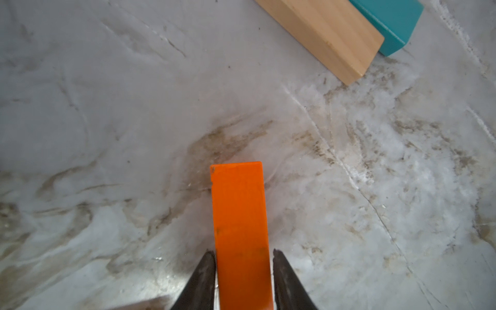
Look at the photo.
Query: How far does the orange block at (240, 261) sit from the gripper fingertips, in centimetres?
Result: Approximately 1.1 centimetres
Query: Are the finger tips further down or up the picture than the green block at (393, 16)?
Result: Down
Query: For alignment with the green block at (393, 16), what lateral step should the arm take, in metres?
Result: Right 0.095 metres
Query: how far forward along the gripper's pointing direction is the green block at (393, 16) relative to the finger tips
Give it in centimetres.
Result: Approximately 7.6 centimetres
